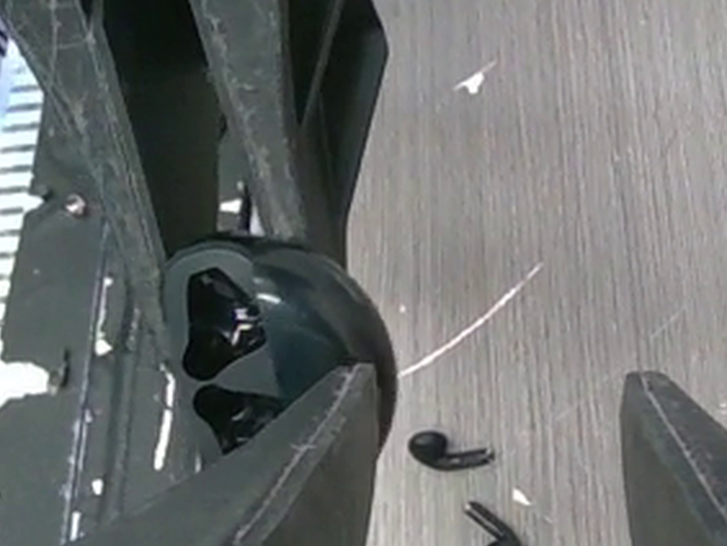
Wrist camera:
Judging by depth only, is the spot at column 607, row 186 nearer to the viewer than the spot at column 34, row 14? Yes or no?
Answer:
No.
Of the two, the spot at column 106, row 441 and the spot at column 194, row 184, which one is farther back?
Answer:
Comparing the spot at column 106, row 441 with the spot at column 194, row 184, the object at greater depth is the spot at column 106, row 441.
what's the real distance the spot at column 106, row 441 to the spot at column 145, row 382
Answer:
A string stretched from the spot at column 106, row 441 to the spot at column 145, row 382 would measure 2.8cm.
